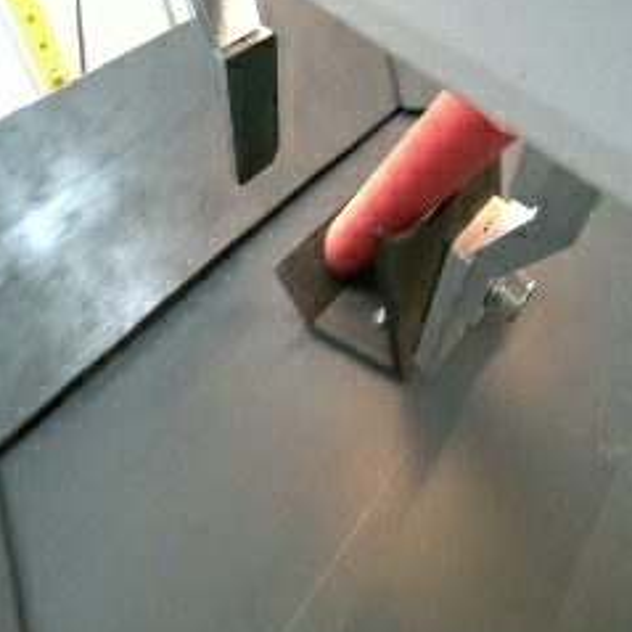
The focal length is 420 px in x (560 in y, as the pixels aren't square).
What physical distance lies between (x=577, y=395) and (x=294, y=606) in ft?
0.512

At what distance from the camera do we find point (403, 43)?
7.6cm

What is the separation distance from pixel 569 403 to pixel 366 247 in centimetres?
13.2

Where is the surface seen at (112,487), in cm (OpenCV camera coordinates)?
(-12.7, 8.1, 25.3)

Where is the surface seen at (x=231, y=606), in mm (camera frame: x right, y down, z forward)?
(-39, 99, 185)

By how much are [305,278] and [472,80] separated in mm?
230

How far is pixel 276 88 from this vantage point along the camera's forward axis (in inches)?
6.43

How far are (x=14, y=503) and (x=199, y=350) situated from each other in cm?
14.4

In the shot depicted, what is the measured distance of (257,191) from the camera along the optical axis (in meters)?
0.433

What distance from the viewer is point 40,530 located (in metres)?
0.247

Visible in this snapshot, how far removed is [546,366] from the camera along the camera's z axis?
0.728ft

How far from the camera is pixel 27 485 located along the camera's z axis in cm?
27.6

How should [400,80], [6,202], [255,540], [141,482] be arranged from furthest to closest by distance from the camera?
[400,80]
[6,202]
[141,482]
[255,540]

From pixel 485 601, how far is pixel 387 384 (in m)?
0.103

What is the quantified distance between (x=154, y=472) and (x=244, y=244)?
0.210 metres

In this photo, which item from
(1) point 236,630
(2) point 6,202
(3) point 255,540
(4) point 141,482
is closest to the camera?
(1) point 236,630

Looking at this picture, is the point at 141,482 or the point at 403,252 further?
the point at 141,482

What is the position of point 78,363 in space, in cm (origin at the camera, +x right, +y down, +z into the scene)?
(-19.7, 2.9, 33.5)

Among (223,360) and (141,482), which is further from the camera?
(223,360)

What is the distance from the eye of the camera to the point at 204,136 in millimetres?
432

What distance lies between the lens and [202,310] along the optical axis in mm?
360

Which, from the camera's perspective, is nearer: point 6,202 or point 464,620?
point 464,620

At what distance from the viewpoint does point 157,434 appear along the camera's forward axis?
10.74 inches
